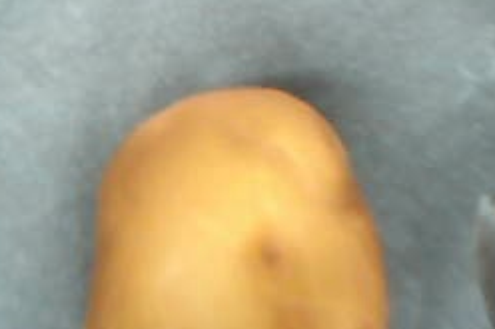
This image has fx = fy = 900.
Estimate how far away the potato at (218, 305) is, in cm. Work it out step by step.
Physical size ≈ 5.8 cm
Opposite edges: (91, 294), (385, 321)
Apparent size = sqrt((385 - 91)^2 + (321 - 294)^2) = 295 px
Distance = focal length * physical size / apparent size = 900 * 5.8 / 295 = 17.7 cm
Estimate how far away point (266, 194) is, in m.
0.170
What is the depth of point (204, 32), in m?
0.225
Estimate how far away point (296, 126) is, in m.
0.176
